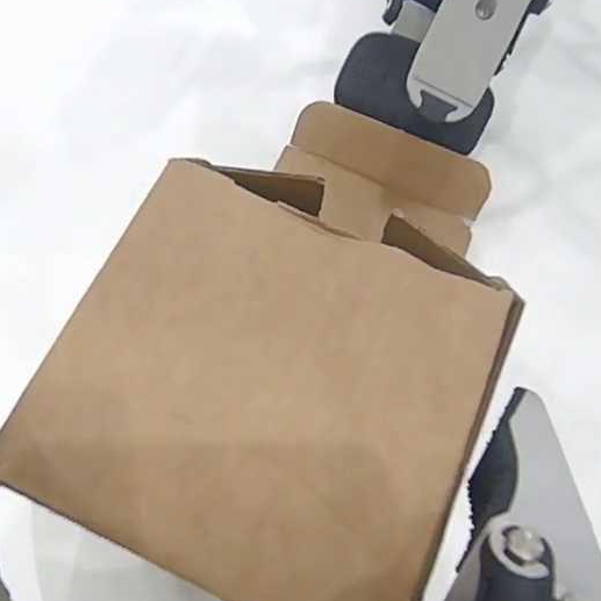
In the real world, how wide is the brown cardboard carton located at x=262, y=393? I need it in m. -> Approximately 0.081 m.
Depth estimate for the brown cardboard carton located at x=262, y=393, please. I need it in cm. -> Approximately 10.6 cm.
